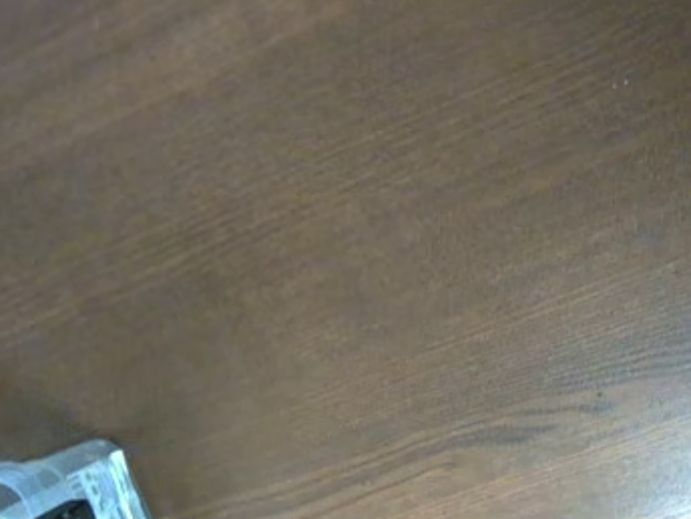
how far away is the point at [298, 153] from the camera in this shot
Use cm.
about 40.1 cm
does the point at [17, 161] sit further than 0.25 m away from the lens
yep
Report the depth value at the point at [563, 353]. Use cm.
about 36.8 cm
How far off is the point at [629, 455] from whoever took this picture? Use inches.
about 14.2 in
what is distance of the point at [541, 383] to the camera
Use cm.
about 37.0 cm
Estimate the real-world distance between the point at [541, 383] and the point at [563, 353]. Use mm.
about 22 mm
